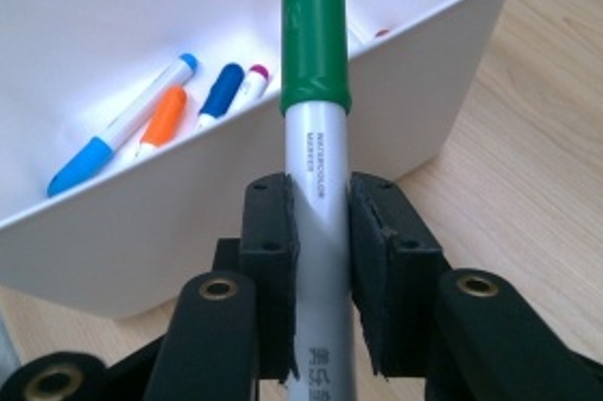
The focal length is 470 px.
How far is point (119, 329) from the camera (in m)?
0.267
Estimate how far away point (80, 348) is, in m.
0.265
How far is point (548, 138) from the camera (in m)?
0.286
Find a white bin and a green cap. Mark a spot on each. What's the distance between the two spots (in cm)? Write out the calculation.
White bin: at (26, 13), depth ~ 27.1 cm
Green cap: at (314, 52), depth ~ 11.9 cm
Gap across the image ~ 16.9 cm
Depth gap = 27.1 - 11.9 = 15.2 cm
Straight-line distance = sqrt(gap across the image**2 + depth gap**2) = sqrt(16.9**2 + 15.2**2) = 22.7 cm
